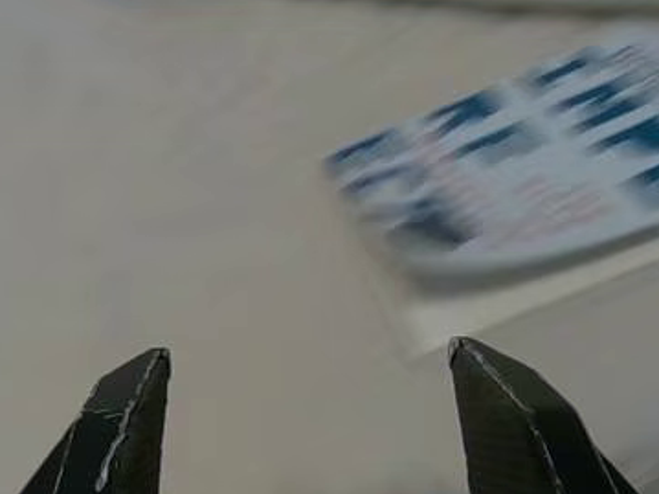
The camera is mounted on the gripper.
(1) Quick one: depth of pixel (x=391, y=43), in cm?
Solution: Roughly 47.4 cm from the viewpoint.
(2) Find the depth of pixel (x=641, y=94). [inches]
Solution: It's 15.8 in away.
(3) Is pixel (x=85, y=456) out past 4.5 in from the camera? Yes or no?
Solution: no
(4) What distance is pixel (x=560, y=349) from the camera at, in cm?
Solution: 35.3 cm or so.
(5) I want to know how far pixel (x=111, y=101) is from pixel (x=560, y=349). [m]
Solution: Straight line: 0.320 m.
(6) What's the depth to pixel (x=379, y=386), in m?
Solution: 0.359 m or so.
